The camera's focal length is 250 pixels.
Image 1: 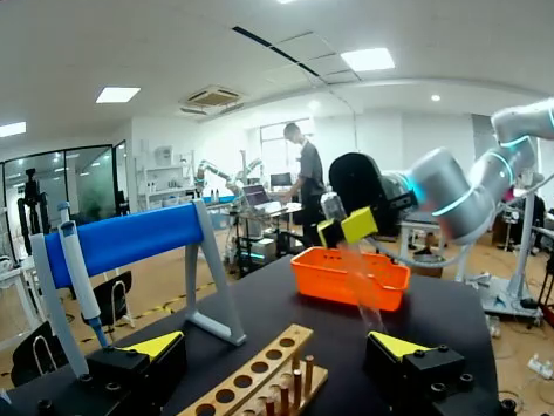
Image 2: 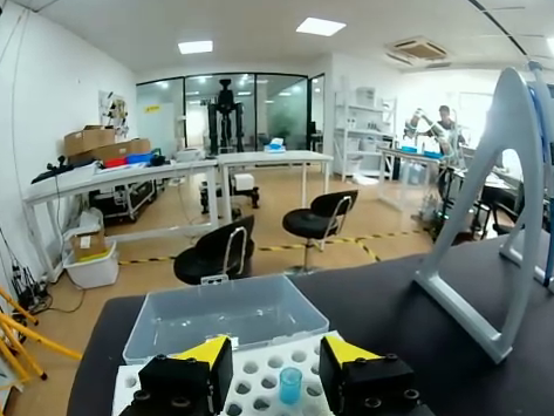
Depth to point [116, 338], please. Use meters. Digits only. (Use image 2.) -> 0.18
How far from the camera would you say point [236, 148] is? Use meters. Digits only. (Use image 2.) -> 3.10
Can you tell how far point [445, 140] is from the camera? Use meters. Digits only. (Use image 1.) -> 4.08
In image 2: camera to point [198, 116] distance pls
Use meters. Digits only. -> 5.20
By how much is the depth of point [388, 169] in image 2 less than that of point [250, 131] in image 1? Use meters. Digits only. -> 1.77
